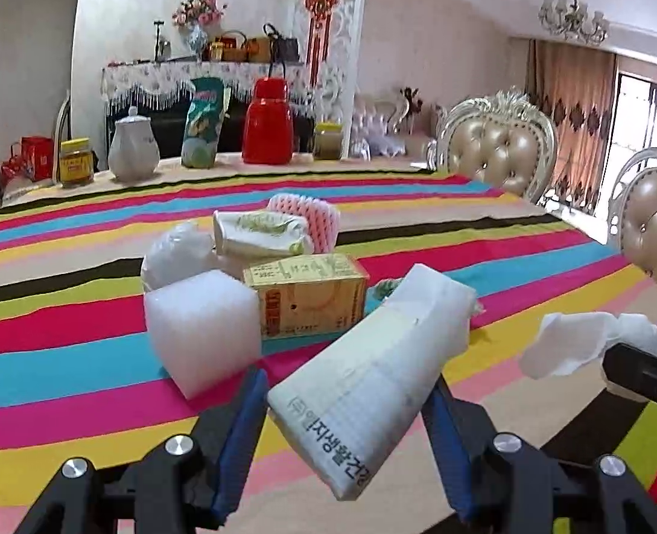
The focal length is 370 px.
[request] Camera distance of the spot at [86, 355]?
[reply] 24.4 centimetres.
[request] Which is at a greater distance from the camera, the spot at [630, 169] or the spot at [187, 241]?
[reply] The spot at [630, 169].
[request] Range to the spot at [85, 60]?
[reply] 193.5 centimetres.
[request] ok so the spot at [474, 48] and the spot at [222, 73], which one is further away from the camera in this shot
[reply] The spot at [474, 48].
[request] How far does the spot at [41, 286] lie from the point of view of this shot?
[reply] 32.5 centimetres.
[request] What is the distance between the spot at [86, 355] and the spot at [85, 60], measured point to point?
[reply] 277.8 centimetres.
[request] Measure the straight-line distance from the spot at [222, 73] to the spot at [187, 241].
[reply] 255.0 centimetres.
